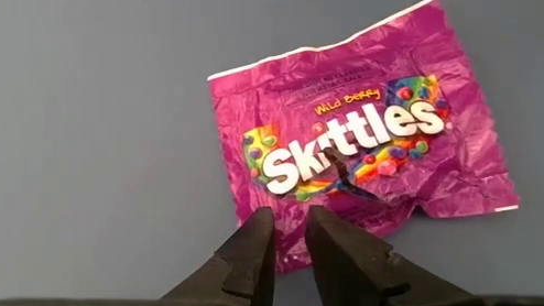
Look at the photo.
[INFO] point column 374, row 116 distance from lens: 4.4 inches
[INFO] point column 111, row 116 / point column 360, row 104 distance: 3.5 inches
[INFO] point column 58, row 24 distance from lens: 5.8 inches
